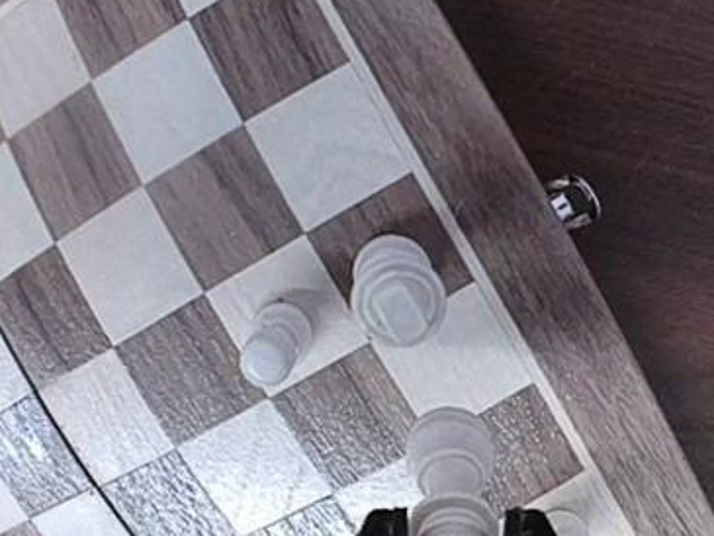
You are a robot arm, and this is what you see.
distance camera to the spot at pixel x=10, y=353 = 16.7 cm
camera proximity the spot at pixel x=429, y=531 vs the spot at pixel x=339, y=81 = The spot at pixel x=429, y=531
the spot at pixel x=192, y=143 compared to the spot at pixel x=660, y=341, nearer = The spot at pixel x=192, y=143
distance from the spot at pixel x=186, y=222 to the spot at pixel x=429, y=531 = 9.9 cm
